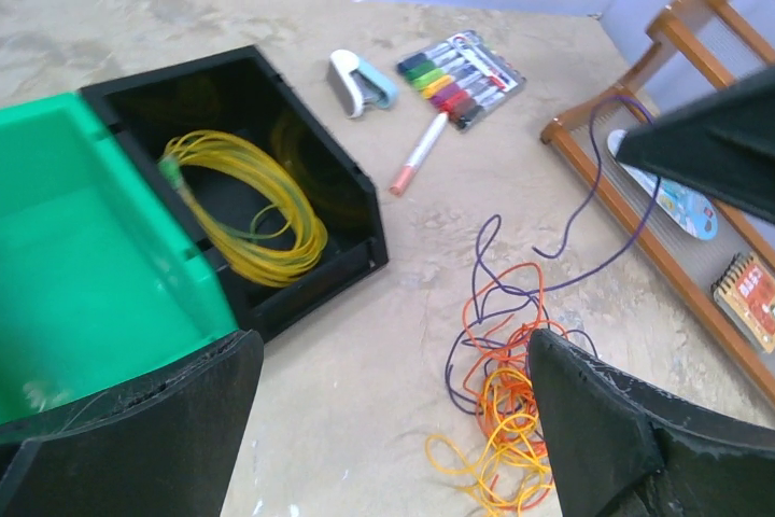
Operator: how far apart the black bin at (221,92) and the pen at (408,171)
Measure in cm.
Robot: About 16.6 cm.
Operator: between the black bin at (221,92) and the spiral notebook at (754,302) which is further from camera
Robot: The spiral notebook.
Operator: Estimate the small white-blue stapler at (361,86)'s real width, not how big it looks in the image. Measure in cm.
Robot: I'd put it at 4.7 cm.
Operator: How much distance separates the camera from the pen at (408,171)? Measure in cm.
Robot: Depth: 42.3 cm.
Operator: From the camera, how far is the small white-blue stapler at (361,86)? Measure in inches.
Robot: Maybe 17.1 in.
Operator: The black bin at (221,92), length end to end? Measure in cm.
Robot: I'd put the black bin at (221,92) at 18.2 cm.
